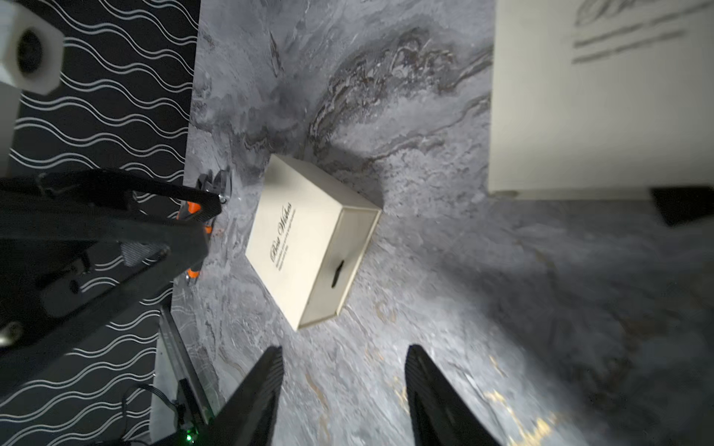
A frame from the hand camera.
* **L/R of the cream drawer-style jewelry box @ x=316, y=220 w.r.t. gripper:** left
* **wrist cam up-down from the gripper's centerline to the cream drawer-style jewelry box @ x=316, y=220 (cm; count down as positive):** -2.6
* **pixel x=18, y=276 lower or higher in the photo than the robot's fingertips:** higher
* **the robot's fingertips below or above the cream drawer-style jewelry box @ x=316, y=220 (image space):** below
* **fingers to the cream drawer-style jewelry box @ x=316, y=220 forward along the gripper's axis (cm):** 5.8
